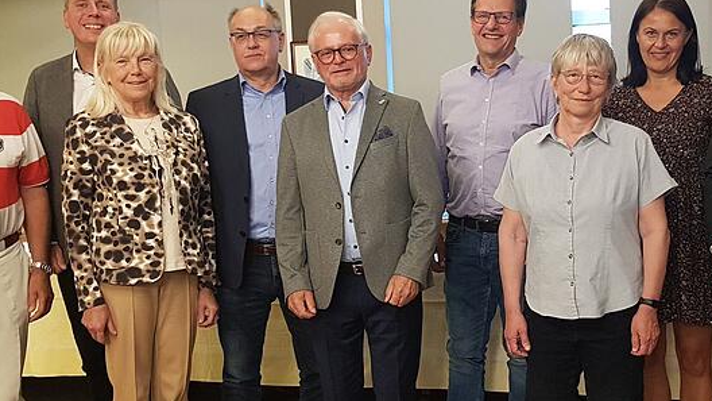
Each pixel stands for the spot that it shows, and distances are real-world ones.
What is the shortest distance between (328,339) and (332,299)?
0.45 feet

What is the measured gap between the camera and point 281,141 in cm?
278

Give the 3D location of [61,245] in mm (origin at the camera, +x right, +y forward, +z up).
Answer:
(-1084, 3133, -163)

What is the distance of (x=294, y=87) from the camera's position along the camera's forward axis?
3.01m

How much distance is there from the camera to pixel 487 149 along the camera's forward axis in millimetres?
3058

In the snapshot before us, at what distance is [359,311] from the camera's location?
107 inches

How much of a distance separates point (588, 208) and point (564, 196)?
0.25ft

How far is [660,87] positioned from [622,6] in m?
3.04

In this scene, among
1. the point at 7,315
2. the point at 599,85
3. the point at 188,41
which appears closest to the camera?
the point at 599,85

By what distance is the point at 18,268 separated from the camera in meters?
2.92

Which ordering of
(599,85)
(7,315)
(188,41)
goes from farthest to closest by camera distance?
(188,41) → (7,315) → (599,85)

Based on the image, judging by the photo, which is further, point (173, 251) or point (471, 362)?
point (471, 362)

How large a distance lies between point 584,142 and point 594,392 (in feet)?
2.45

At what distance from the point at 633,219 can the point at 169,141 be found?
1431 mm

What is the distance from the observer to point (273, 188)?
2.94 m

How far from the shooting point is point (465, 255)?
3095 mm

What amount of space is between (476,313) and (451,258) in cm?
22

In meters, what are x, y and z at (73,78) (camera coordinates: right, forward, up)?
(-1.05, 3.14, 0.45)

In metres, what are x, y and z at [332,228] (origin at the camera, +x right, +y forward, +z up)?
(-0.07, 2.67, -0.09)

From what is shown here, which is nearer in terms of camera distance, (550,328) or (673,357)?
(550,328)

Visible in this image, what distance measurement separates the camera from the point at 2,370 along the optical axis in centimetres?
292

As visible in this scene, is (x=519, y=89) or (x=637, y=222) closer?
(x=637, y=222)

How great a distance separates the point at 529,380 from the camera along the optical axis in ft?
8.59
